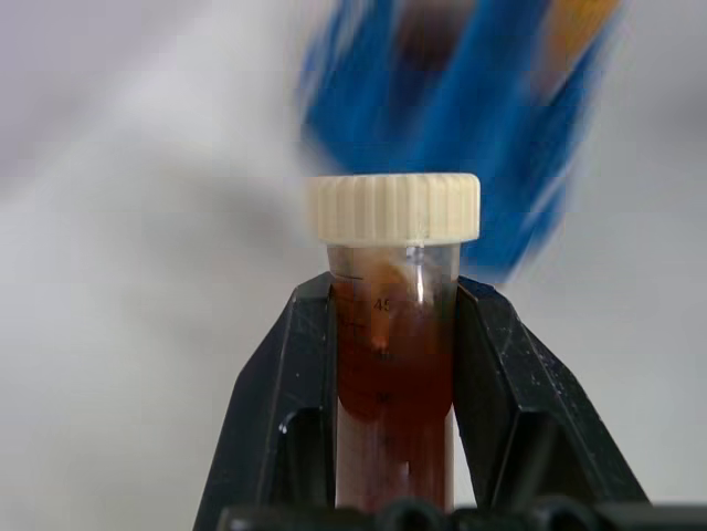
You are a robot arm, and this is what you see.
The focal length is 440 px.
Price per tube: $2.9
Operator: quick q: point <500, 100> under 100 mm from the cam?
Robot: No
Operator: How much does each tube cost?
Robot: Each tube costs $2.9.
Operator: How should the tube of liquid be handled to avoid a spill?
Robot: Keep it upright with the cap tight
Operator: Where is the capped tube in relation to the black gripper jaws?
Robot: The capped tube is between the two black gripper jaws.
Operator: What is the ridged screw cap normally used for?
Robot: Sealing the tube
